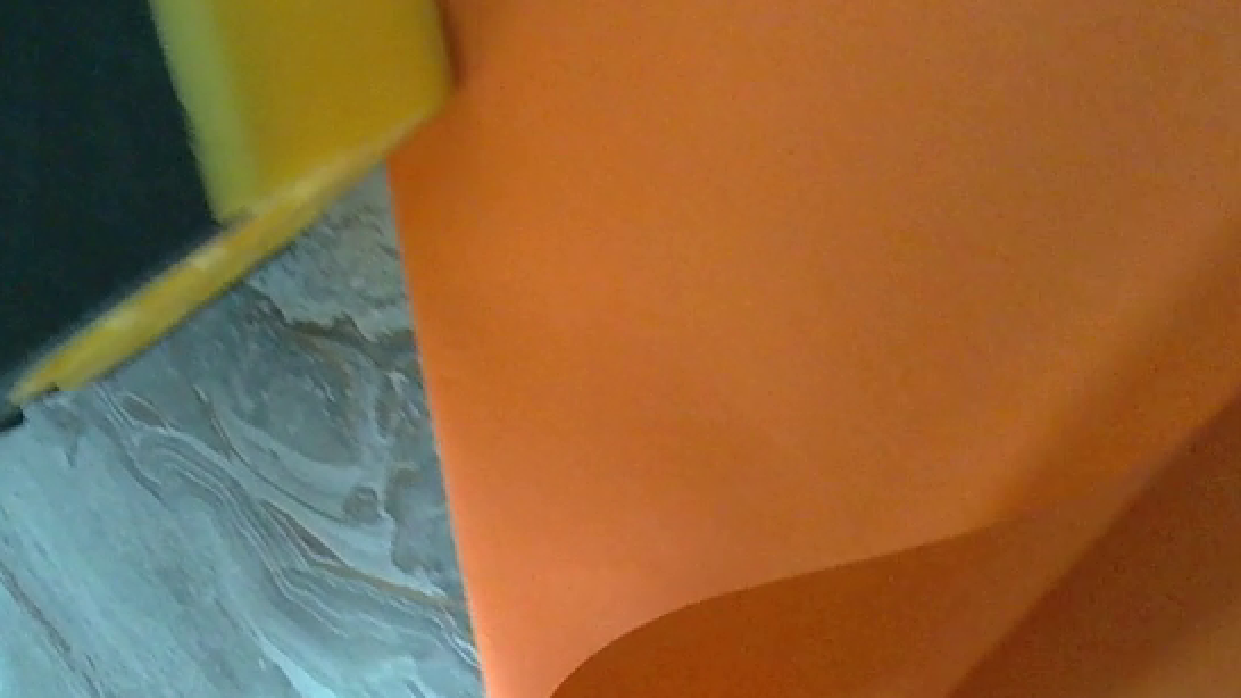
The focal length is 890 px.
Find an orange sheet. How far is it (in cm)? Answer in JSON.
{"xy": [823, 248], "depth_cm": 8.7}
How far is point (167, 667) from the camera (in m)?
0.212
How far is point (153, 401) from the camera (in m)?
0.177
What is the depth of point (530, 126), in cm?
10.3
